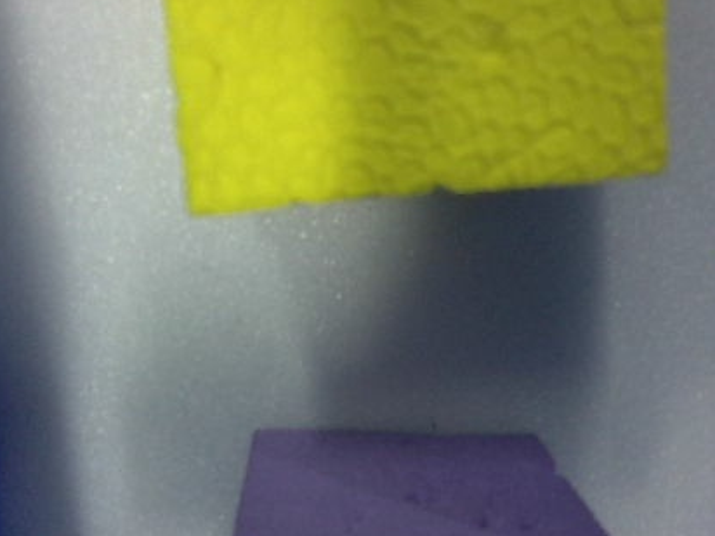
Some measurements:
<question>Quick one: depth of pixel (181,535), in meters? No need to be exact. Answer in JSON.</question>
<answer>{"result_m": 0.17}</answer>
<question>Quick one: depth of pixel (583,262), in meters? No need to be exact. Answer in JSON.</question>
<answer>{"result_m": 0.16}</answer>
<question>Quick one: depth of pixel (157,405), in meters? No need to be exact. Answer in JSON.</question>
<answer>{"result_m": 0.16}</answer>
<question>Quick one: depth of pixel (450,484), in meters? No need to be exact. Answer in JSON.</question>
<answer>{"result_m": 0.14}</answer>
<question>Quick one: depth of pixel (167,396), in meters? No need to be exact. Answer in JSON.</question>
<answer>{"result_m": 0.16}</answer>
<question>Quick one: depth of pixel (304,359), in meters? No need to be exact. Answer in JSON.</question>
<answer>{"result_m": 0.16}</answer>
